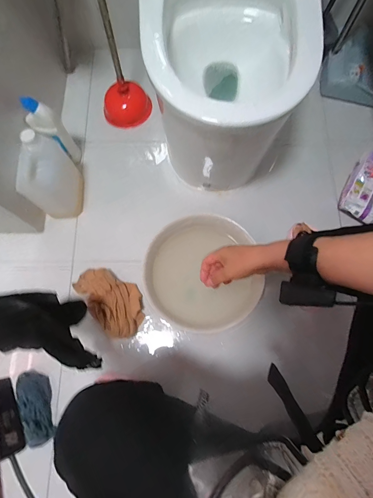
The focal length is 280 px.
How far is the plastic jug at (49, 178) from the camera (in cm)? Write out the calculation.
Opposite edges: (50, 137), (50, 216)
Actual size ≈ 21.4 cm
Size in pixels = 216 − 137 = 79 px
Distance from the camera = focal length × actual size / size in pixels = 280 × 21.4 / 79 = 75.8 cm
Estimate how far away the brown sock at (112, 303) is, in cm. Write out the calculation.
Opposite edges: (84, 271), (136, 334)
Actual size ≈ 22.0 cm
Size in pixels = √((136 − 84)² + (334 − 271)²) = 82 px
Distance from the camera = focal length × actual size / size in pixels = 280 × 22.0 / 82 = 75.1 cm
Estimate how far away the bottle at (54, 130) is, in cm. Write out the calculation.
Opposite edges: (20, 102), (80, 150)
Actual size ≈ 22.1 cm
Size in pixels = √((80 − 20)² + (150 − 102)²) = 77 px
Distance from the camera = focal length × actual size / size in pixels = 280 × 22.1 / 77 = 80.4 cm
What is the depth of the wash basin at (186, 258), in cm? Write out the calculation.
Opposite edges: (144, 278), (265, 278)
Actual size ≈ 32.5 cm
Size in pixels = 265 − 144 = 121 px
Distance from the camera = focal length × actual size / size in pixels = 280 × 32.5 / 121 = 75.2 cm
